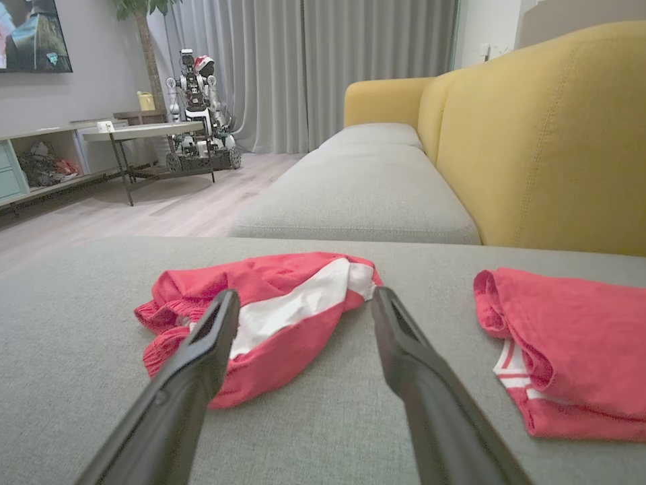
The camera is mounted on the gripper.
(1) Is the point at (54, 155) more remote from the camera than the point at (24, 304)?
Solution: Yep
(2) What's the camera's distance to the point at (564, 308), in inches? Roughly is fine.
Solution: 11 in
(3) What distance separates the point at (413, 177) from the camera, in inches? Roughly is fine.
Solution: 39 in
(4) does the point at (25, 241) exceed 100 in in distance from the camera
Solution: Nope
